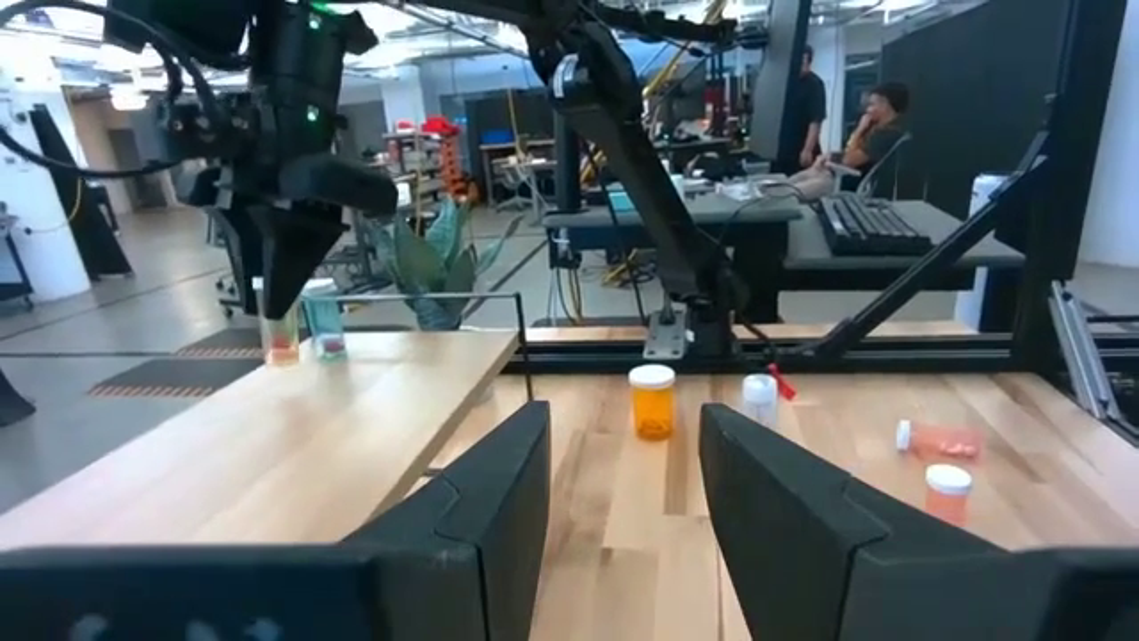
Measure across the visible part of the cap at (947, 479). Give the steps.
True size ≈ 2.7 cm
Edges: (926, 479), (970, 479)
Size in the image = 970 - 926 = 44 px
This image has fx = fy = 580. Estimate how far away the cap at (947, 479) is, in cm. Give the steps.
Depth = focal length * true size / size in the image = 580 * 2.7 / 44 = 35.6 cm
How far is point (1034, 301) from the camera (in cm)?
61.5
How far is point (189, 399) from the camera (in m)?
2.775
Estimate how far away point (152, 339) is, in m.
3.613
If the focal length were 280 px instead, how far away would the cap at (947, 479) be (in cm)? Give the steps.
Depth = focal length * true size / size in the image = 280 * 2.7 / 44 = 17.2 cm
